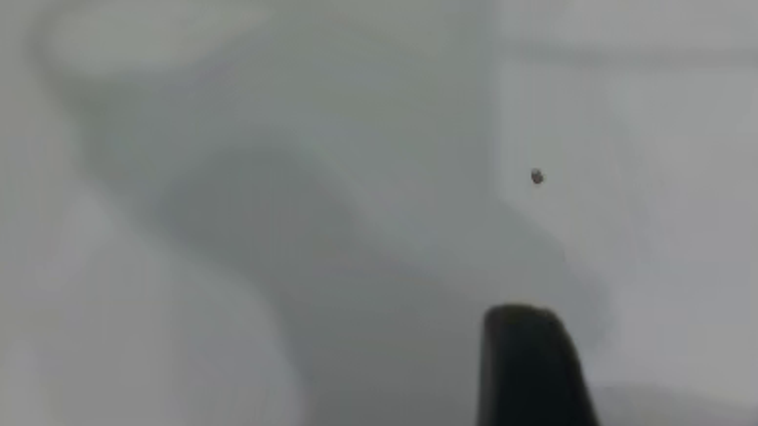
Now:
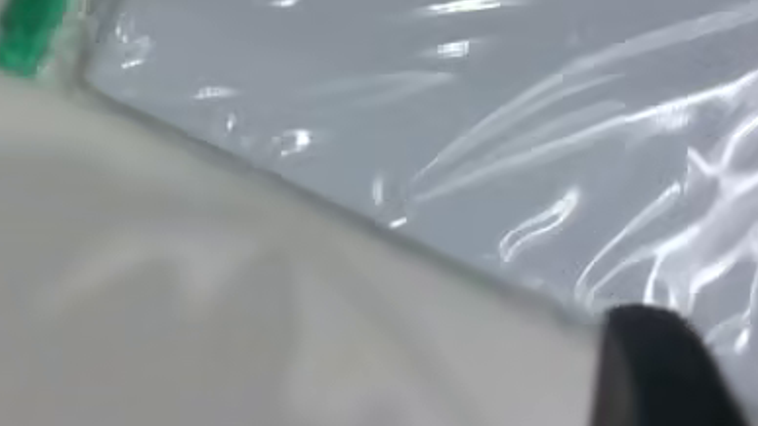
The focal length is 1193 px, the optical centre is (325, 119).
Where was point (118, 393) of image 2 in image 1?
out of view
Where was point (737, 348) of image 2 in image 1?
out of view
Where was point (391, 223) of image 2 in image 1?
out of view
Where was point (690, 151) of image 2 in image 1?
out of view
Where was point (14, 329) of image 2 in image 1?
out of view
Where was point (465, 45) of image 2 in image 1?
out of view
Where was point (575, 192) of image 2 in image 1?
out of view
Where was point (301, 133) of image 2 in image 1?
out of view
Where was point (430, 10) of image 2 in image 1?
out of view
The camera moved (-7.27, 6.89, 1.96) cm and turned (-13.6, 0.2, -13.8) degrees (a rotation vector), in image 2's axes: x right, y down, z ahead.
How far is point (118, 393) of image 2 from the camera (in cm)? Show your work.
Match in image 1: out of view, so can't triangulate
Estimated depth ≈ 26.7 cm
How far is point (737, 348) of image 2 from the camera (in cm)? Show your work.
Match in image 1: out of view, so can't triangulate
Estimated depth ≈ 31.7 cm
